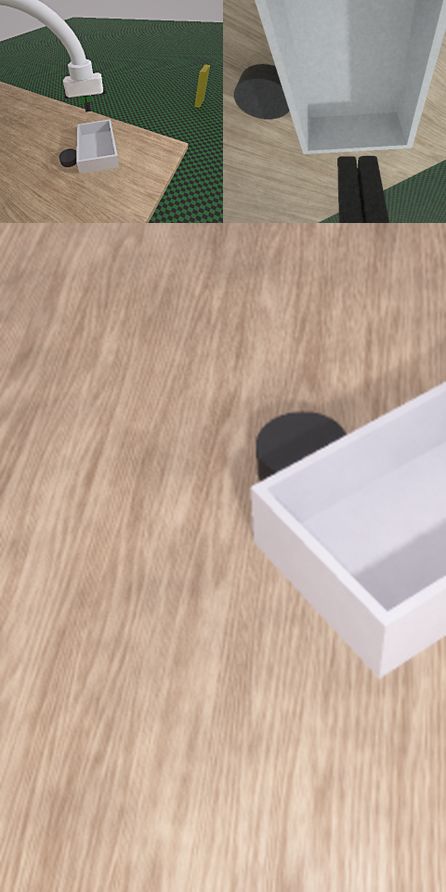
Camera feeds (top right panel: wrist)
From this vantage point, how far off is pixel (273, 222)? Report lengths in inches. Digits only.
23.8

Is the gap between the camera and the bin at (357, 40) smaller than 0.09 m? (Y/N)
N

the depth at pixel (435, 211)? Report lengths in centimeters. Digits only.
232.7

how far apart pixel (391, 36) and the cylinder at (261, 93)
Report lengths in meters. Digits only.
0.143

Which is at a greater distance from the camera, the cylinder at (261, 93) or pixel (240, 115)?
pixel (240, 115)

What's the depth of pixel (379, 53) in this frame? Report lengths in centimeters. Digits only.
22.6

